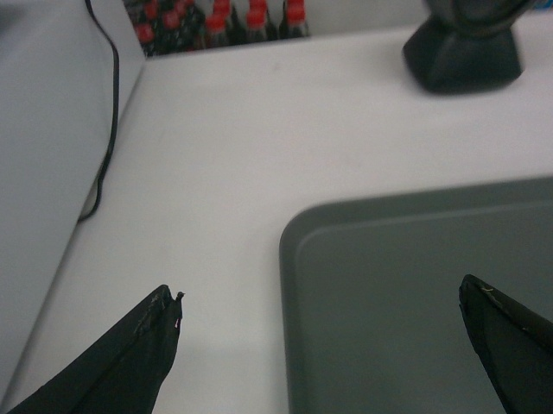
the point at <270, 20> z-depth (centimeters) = 75.9
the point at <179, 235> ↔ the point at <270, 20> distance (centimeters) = 65.4
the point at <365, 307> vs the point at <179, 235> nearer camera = point at <365, 307>
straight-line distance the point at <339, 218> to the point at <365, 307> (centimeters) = 6.8
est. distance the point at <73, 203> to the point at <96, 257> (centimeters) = 4.6
